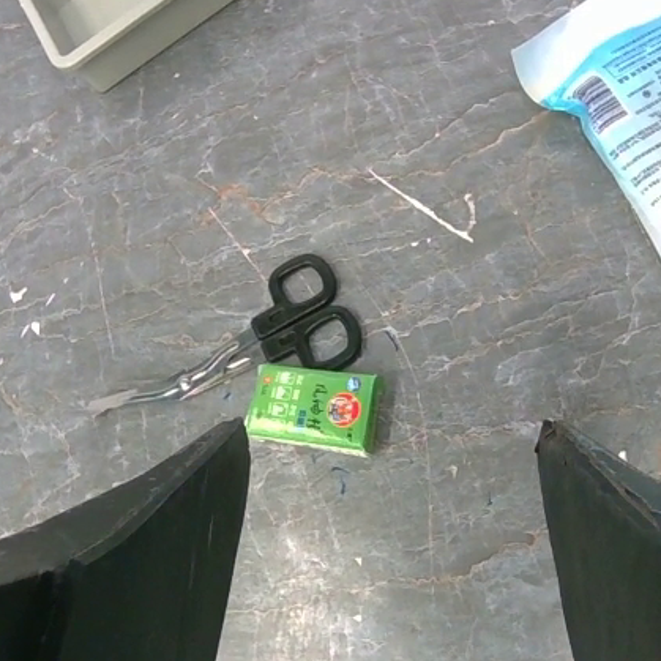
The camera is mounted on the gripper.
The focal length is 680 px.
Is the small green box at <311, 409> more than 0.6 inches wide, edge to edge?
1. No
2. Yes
2.
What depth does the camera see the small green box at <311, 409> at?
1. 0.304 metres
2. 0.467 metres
1.
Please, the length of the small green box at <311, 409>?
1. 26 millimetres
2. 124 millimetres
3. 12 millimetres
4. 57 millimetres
4.
